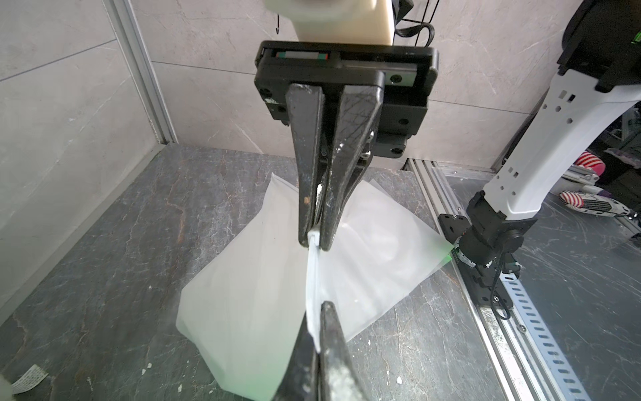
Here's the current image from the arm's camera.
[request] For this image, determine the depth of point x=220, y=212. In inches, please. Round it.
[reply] 19
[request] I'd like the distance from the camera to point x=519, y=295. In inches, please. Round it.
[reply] 17
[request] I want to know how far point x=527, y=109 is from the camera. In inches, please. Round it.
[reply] 24
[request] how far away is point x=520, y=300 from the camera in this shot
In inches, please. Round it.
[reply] 17
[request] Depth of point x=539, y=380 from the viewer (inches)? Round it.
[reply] 13
